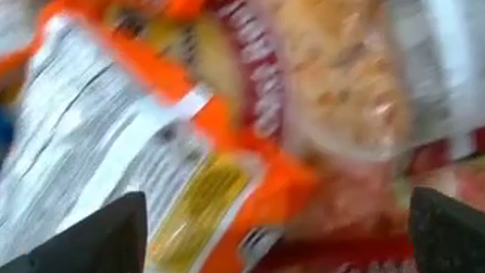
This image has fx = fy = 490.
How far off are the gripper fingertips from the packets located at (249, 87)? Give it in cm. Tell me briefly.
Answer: Something like 6.8 cm.
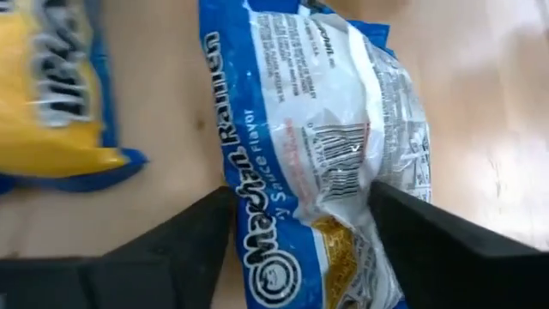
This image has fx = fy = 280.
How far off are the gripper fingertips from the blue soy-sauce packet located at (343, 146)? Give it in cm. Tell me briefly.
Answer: Something like 3.0 cm.
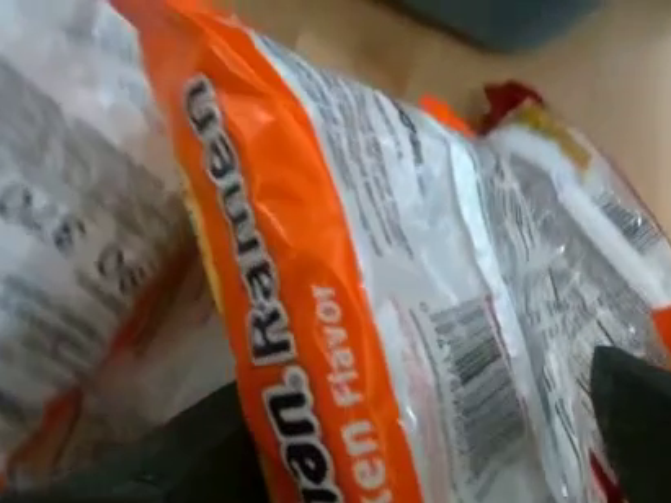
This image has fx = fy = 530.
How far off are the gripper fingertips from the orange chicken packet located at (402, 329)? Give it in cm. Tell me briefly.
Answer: Something like 3.7 cm.
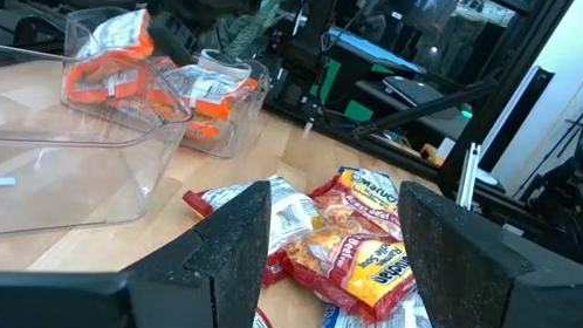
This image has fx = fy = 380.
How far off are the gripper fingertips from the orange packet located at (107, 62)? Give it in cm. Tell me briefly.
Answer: Something like 43.4 cm.
